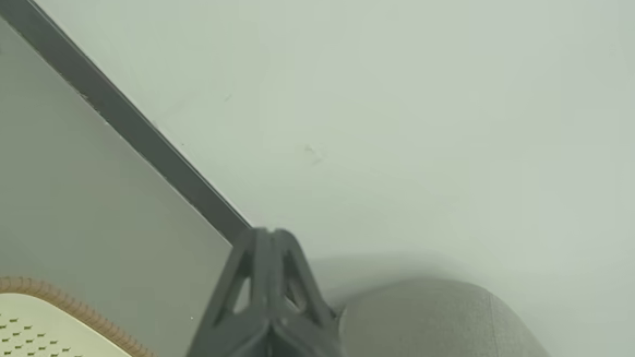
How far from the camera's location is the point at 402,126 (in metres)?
0.674

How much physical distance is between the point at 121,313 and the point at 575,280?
0.638 metres

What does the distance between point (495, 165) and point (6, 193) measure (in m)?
0.585

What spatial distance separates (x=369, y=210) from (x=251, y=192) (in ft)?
0.559

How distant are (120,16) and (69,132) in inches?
6.25

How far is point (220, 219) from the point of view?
0.789m

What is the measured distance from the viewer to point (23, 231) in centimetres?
53.5

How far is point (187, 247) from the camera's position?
2.436 feet

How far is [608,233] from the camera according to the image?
0.734 meters

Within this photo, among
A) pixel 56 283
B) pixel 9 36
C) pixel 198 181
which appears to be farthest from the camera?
pixel 198 181

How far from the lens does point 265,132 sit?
0.698 meters

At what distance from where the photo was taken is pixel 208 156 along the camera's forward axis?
2.395 feet

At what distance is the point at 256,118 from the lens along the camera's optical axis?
68.8 centimetres

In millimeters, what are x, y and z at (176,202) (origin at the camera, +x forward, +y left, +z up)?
(761, 206, -35)

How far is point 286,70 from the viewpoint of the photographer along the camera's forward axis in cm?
64.5

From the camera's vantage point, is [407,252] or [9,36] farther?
[407,252]

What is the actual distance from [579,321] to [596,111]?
369 millimetres

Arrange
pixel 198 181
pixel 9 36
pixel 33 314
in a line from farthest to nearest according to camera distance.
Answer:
pixel 198 181, pixel 9 36, pixel 33 314

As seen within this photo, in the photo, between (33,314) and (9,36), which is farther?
(9,36)

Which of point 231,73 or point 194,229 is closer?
point 231,73

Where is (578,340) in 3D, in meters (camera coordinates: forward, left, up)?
(0.860, -0.423, -0.262)

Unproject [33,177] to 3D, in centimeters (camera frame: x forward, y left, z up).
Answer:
(57.4, 32.4, 0.3)

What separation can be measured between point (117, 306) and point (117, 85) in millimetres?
287
